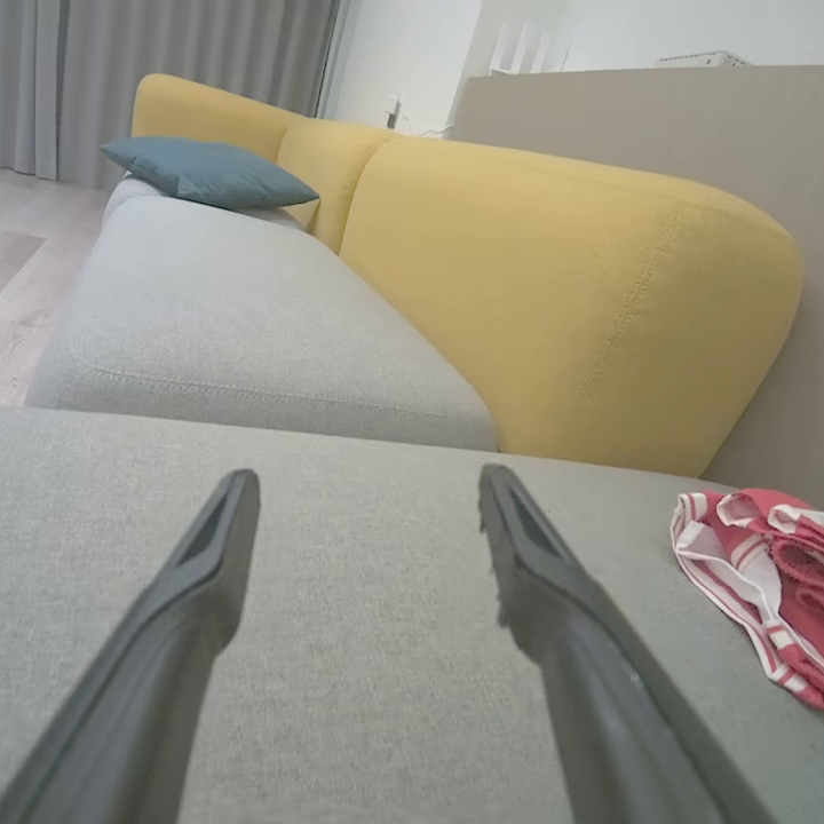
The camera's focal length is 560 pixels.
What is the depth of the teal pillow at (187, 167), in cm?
167.7
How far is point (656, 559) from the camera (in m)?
0.420
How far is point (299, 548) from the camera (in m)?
0.320
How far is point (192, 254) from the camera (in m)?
0.926
